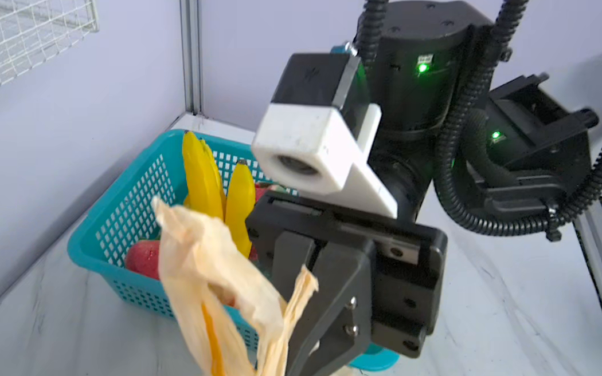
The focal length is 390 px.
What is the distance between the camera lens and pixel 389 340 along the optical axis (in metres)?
0.22

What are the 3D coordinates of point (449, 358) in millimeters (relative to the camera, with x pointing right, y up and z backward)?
(165, -185, -491)

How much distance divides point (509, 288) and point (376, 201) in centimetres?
47.9

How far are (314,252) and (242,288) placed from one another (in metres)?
0.07

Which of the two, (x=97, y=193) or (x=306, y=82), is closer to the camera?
(x=306, y=82)

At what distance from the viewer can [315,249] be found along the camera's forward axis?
0.20 metres

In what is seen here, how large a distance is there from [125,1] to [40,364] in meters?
0.49

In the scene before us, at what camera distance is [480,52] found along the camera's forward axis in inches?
7.32

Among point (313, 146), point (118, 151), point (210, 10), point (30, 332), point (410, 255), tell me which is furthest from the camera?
point (210, 10)

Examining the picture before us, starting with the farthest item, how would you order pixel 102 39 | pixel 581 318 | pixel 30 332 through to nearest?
pixel 581 318
pixel 102 39
pixel 30 332

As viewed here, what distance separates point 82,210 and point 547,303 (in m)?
0.68

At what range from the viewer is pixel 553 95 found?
26.2 centimetres

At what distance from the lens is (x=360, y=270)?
7.34 inches

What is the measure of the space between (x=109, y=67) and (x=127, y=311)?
1.140 feet

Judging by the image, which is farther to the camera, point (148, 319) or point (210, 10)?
point (210, 10)

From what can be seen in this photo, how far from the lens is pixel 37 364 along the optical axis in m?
0.39

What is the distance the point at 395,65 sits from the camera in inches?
7.35

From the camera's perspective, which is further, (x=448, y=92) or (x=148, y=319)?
(x=148, y=319)

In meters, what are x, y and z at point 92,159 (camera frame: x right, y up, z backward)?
(-0.333, 0.042, -0.566)

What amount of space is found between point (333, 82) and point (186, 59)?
716mm

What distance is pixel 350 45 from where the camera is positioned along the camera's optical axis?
16.3 centimetres

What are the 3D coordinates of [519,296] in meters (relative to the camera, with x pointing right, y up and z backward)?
(0.279, -0.134, -0.579)

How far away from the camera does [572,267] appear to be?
25.02 inches
